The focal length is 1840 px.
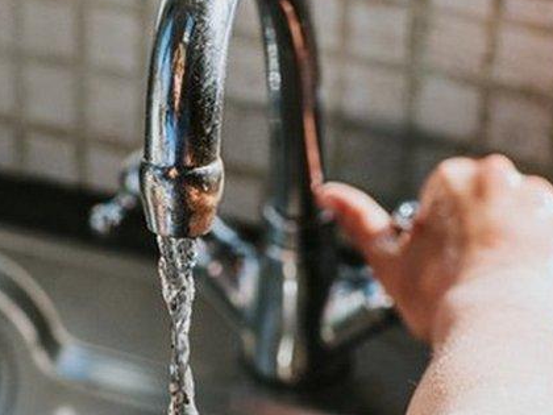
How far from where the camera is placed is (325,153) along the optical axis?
1033mm

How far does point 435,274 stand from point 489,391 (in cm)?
17

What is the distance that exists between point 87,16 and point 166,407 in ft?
0.85

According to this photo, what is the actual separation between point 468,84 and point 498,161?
0.47 ft

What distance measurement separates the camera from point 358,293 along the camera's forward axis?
39.6 inches

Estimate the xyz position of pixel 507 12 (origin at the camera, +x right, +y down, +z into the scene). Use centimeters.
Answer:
(13, -11, 103)

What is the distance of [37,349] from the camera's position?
1098 mm

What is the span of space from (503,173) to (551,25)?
0.48ft

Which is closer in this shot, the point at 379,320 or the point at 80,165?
the point at 379,320

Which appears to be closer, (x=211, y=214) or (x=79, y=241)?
(x=211, y=214)

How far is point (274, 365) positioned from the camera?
1.03m

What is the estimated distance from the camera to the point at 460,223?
2.97 feet

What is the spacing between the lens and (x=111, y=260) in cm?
115

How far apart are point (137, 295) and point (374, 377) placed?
0.54 ft

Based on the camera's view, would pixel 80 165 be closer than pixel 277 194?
No

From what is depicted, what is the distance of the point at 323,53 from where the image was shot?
1093 millimetres

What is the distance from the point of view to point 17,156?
3.95 feet

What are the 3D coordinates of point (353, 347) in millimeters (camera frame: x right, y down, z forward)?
(43, 78, 1030)

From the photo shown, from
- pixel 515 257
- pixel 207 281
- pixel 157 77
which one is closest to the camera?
pixel 157 77

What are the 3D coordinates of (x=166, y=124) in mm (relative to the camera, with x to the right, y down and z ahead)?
(-43, -32, 713)

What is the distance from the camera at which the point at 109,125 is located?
1.17 m

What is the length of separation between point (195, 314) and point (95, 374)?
8cm

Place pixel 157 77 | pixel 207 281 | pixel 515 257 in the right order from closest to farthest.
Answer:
pixel 157 77 → pixel 515 257 → pixel 207 281
